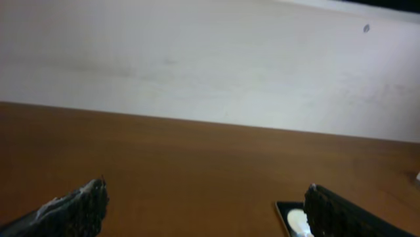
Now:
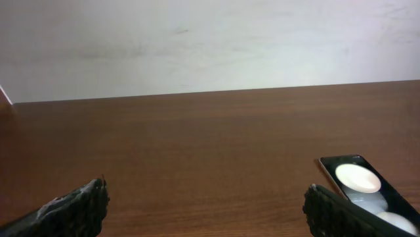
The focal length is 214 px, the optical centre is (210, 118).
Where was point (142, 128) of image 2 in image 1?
[118, 148]
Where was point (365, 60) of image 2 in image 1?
[325, 115]
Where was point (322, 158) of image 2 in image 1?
[278, 202]
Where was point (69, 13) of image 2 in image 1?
[66, 26]
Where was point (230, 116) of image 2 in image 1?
[204, 149]
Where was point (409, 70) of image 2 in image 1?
[358, 129]
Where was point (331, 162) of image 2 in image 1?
[284, 207]
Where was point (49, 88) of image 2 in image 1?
[25, 91]
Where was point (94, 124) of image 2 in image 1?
[68, 137]
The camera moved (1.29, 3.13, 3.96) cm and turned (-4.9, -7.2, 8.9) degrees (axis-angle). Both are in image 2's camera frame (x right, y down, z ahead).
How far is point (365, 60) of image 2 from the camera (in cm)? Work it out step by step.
In image 1: (325, 115)
Lens distortion: small
With the camera's turn undone = (325, 115) rotated by (4.9, 7.2, -8.9) degrees = (360, 74)
Shift in y = 74 - 60 = 14 px
Pixels from centre = 74 - 118 = -44 px
Depth = (focal length * move down - pixels from centre * move ahead) / shift = (214 * 3.13 - (-44) * 3.96) / 14 = (669.82 - (-174.24)) / 14 = 844.06 / 14 = 60.3 cm
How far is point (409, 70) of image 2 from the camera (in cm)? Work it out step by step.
In image 1: (358, 129)
Lens distortion: small
With the camera's turn undone = (358, 129) rotated by (4.9, 7.2, -8.9) degrees = (401, 83)
Shift in y = 83 - 70 = 13 px
Pixels from centre = 83 - 118 = -35 px
Depth = (focal length * move down - pixels from centre * move ahead) / shift = (214 * 3.13 - (-35) * 3.96) / 13 = (669.82 - (-138.6)) / 13 = 808.42 / 13 = 62.2 cm
